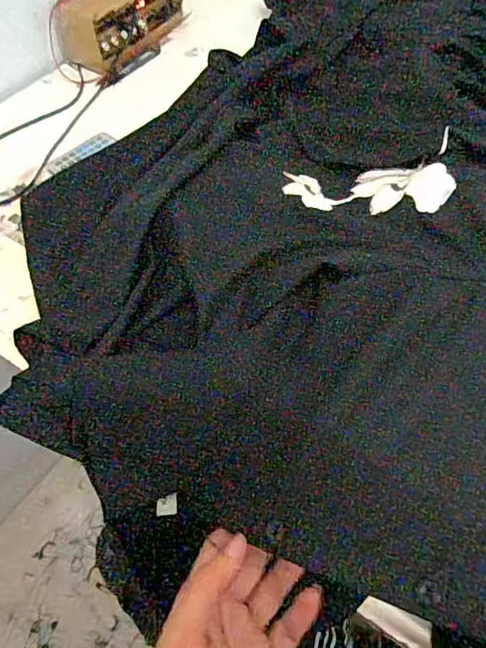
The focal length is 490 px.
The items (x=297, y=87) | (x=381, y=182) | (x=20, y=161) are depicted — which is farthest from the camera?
(x=20, y=161)

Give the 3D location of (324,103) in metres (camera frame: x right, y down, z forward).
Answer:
(0.085, -0.231, 0.502)

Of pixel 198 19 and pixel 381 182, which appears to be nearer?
pixel 381 182

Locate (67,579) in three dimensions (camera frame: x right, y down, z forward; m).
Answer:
(-0.356, 0.519, 1.039)

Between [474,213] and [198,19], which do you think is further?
[198,19]

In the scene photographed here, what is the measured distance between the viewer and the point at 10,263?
51.4 cm

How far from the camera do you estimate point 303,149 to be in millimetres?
472

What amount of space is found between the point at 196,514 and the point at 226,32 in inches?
26.61

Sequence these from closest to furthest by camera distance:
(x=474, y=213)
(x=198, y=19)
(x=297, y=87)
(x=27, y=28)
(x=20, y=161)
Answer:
(x=474, y=213) < (x=297, y=87) < (x=20, y=161) < (x=27, y=28) < (x=198, y=19)

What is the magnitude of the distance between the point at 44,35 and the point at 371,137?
49.7 cm

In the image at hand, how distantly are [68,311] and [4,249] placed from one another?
15.7 centimetres

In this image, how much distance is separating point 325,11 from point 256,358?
480 millimetres

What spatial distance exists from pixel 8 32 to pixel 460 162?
0.59 m

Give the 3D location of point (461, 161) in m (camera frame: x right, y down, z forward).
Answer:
(0.189, -0.140, 0.411)

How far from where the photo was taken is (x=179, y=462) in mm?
376

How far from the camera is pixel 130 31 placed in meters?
0.67

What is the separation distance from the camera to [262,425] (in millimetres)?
392

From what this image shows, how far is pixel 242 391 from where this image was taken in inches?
15.77

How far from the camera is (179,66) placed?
68.4cm

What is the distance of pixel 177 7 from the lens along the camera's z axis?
2.312 feet

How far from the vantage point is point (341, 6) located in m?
0.61

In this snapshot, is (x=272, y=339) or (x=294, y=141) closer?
(x=272, y=339)

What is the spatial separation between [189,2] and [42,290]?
0.55 m
